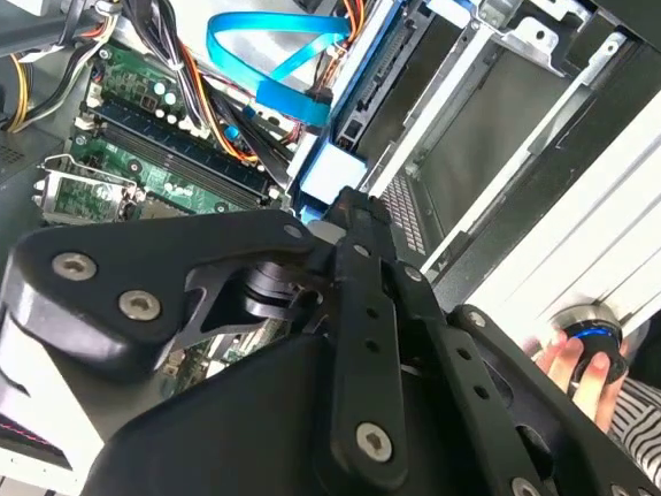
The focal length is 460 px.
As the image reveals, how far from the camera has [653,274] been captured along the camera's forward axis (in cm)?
42.2

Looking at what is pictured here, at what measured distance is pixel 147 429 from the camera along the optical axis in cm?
5.8

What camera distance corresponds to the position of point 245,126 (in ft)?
0.937

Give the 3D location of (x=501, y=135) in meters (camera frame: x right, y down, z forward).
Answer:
(0.097, -0.064, 0.257)

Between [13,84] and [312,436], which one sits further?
[13,84]

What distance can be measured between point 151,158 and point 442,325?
1.007ft

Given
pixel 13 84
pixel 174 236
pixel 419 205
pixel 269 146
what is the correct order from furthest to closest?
1. pixel 13 84
2. pixel 419 205
3. pixel 269 146
4. pixel 174 236

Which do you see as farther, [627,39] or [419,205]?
[419,205]

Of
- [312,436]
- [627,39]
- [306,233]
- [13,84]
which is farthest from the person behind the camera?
[13,84]

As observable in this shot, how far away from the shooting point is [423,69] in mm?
188

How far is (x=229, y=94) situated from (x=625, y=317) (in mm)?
426

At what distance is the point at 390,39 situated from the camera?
7.33 inches

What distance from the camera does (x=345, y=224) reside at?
136 millimetres

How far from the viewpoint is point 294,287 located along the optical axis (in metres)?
0.109

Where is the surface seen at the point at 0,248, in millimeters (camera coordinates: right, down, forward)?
(-247, 0, 336)

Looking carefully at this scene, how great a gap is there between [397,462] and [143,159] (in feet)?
1.119

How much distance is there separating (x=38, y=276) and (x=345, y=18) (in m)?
0.207

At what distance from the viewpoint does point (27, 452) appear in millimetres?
308

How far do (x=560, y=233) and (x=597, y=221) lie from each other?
0.031 m

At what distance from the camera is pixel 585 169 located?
0.186m

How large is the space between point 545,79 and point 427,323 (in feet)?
0.598

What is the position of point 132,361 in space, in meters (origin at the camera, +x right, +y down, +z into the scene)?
(-0.029, 0.017, 0.066)

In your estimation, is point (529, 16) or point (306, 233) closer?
point (306, 233)
